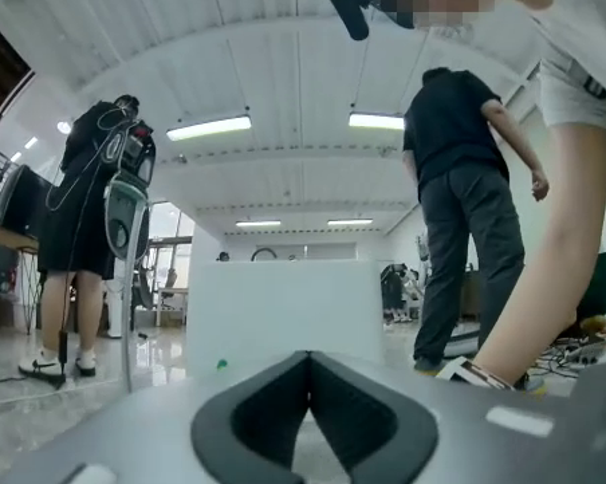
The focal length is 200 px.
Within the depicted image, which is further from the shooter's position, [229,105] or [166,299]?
[166,299]

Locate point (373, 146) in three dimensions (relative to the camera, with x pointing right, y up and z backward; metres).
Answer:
(1.110, 1.533, -3.007)

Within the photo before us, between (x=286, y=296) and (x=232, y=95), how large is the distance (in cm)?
258.0

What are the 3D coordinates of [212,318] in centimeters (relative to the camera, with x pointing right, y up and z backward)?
(-31.0, -25.7, -63.1)

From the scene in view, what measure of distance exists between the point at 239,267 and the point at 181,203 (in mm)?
4384

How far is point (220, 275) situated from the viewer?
673mm

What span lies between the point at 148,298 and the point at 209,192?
2.792 m

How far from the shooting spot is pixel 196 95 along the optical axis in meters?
2.049

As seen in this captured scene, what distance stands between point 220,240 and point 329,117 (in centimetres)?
451.2

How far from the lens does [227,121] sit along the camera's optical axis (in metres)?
2.159

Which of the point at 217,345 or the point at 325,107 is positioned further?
the point at 325,107

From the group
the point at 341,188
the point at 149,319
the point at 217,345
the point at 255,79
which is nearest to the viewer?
the point at 217,345

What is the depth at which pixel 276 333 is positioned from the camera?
618mm

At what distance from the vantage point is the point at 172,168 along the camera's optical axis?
3.064 m

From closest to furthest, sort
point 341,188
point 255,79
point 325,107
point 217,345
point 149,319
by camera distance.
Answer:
1. point 217,345
2. point 255,79
3. point 325,107
4. point 149,319
5. point 341,188

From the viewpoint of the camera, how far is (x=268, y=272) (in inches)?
26.72

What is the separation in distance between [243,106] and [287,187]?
1.919m

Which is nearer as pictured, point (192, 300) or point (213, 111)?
point (192, 300)

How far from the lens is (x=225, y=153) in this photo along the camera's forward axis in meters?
3.077

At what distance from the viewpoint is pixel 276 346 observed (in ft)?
1.983

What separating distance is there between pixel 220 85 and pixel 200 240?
176.43 inches

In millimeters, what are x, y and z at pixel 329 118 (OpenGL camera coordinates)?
(344, 1672, -2525)

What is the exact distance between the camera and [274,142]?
9.632ft
